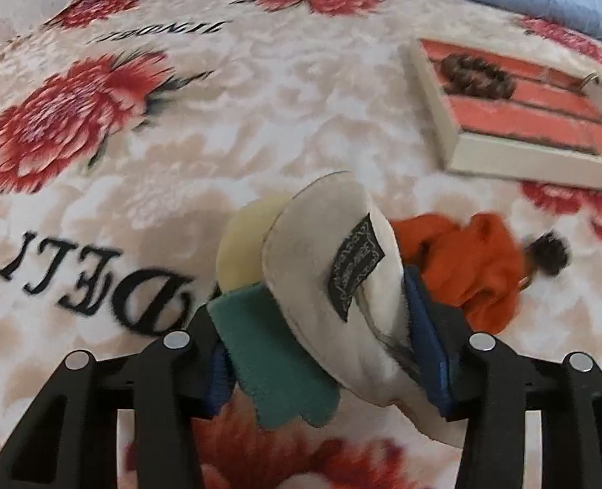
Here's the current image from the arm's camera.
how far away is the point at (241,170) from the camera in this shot 0.249m
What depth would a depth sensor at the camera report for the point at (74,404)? 0.058m
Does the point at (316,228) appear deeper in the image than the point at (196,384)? Yes
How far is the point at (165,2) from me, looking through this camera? 0.583m
